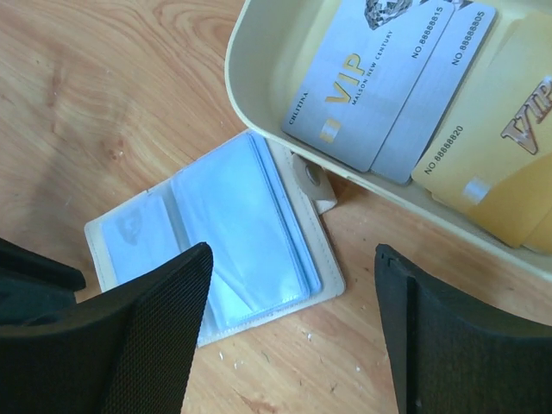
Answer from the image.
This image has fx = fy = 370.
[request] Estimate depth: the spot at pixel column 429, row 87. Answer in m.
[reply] Approximately 0.163 m.
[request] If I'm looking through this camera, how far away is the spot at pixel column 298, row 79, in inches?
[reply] Approximately 7.8 in.
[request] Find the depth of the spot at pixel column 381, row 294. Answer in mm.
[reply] Approximately 130 mm.
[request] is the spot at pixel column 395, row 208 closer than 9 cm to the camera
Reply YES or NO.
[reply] NO.
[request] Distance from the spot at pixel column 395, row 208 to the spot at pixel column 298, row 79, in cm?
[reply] Approximately 8.5 cm.
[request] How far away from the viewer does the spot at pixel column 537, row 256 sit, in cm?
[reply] Approximately 14.0 cm.
